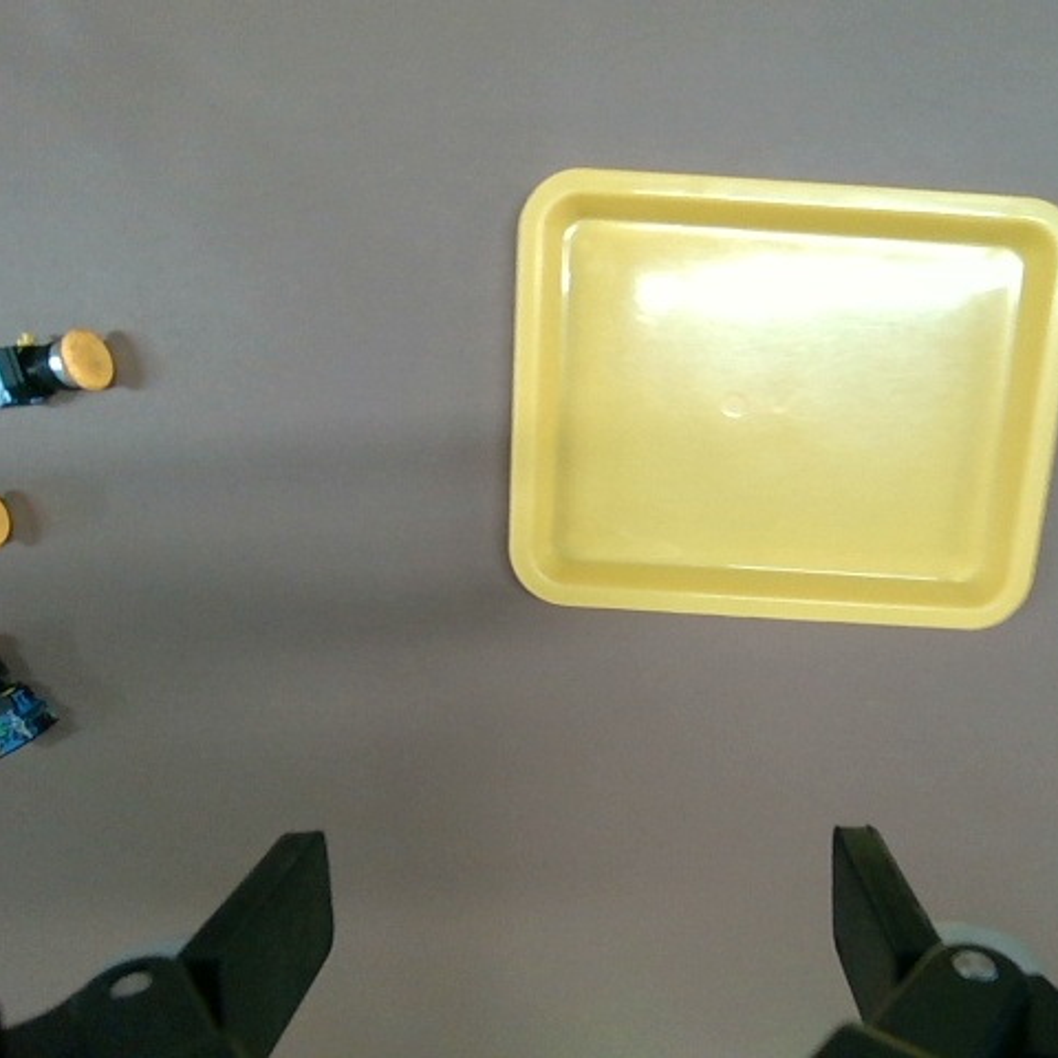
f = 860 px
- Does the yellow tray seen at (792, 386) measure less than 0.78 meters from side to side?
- yes
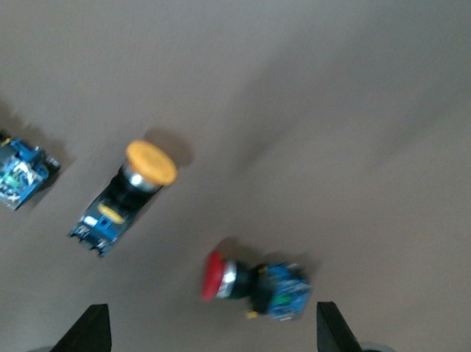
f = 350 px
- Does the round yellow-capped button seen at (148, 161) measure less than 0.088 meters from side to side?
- yes
